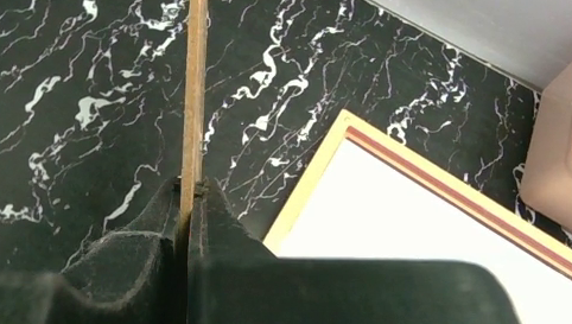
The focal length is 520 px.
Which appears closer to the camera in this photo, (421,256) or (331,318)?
(331,318)

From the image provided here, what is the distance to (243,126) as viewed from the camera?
0.564 meters

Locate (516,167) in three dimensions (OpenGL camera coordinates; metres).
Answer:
(0.268, -0.005, -0.648)

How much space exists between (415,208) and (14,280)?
56.8 cm

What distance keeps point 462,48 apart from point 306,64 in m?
0.226

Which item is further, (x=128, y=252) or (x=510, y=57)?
(x=510, y=57)

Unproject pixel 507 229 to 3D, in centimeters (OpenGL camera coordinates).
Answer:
(23.4, -7.1, -59.3)

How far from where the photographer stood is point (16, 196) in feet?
1.508

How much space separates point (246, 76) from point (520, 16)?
34.9 cm

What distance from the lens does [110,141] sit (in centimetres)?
51.1

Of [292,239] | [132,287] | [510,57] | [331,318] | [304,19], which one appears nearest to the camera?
[331,318]

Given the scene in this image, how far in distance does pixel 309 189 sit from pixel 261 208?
52 millimetres

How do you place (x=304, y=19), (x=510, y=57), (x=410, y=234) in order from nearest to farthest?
(x=410, y=234), (x=304, y=19), (x=510, y=57)

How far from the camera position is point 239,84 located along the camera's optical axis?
0.585 meters

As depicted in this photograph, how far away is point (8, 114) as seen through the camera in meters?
0.489

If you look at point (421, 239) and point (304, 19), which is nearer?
point (421, 239)

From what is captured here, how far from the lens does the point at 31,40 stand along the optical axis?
53.0cm

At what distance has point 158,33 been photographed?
583 mm

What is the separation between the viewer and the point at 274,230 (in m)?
0.507

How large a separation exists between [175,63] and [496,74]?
0.422 meters

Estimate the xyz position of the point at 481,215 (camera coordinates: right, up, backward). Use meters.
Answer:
(0.208, -0.056, -0.594)

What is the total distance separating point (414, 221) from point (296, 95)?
0.188 m

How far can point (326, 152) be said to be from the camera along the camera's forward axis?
22.11 inches
